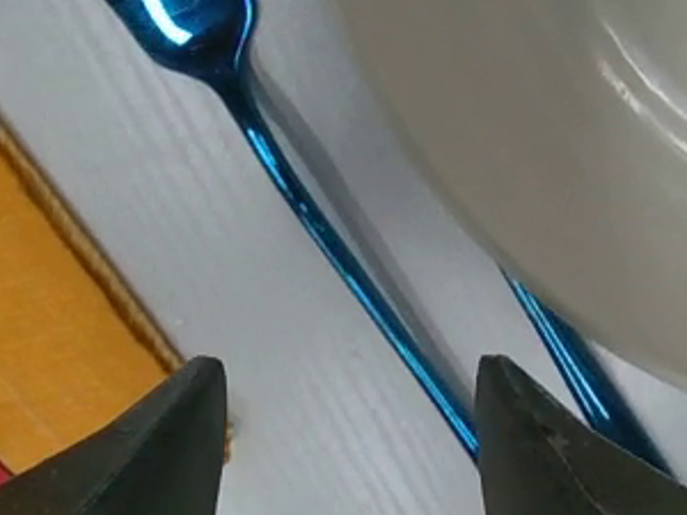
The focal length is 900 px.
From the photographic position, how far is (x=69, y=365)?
0.692ft

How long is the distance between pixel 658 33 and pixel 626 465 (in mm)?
65

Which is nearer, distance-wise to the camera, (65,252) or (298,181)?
(298,181)

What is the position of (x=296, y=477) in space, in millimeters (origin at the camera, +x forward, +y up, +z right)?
(220, -54, -11)

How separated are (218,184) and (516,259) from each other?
0.214 ft

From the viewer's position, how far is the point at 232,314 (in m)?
0.190

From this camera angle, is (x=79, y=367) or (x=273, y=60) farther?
(x=79, y=367)

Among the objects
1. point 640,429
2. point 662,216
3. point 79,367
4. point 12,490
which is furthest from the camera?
point 79,367

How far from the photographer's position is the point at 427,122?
0.121 meters

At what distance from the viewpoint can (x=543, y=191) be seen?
13.2 centimetres

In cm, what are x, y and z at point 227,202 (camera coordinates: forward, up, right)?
(17.2, 1.0, -2.2)

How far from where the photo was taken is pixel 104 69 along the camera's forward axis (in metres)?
0.160

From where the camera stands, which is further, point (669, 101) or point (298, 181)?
point (298, 181)

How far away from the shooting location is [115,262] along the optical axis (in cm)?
18.9

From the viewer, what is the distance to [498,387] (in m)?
0.126

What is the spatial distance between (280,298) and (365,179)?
0.036 m

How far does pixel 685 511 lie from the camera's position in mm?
84

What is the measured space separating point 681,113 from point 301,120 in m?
0.063

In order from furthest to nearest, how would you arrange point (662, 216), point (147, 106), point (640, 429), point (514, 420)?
point (640, 429), point (147, 106), point (662, 216), point (514, 420)

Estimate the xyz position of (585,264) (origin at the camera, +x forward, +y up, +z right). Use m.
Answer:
(0.133, -0.001, 0.036)

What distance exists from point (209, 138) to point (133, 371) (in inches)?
2.70

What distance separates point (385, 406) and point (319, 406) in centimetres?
1.6

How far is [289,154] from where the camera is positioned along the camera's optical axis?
0.162m
